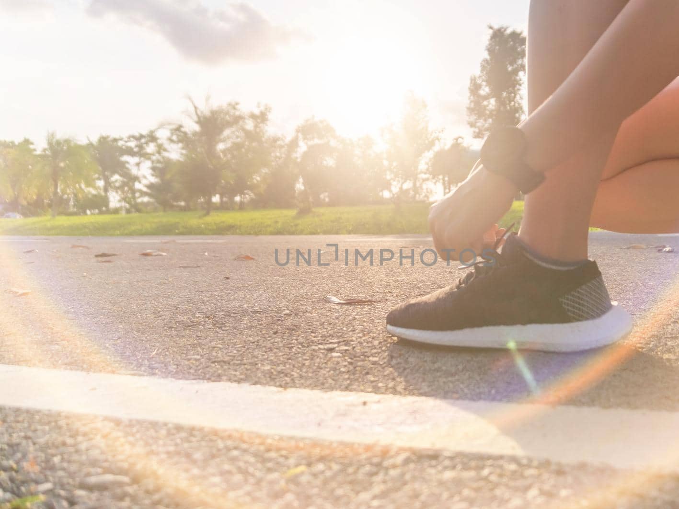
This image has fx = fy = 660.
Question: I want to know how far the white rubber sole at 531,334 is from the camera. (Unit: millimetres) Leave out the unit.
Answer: 727

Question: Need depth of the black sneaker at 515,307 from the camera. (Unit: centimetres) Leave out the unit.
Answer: 74.0

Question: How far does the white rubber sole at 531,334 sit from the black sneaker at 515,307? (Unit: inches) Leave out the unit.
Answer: 1.4

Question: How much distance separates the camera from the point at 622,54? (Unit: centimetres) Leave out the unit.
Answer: 58.7

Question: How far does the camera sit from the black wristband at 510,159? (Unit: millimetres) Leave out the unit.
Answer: 631

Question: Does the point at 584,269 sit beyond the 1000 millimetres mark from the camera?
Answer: No.

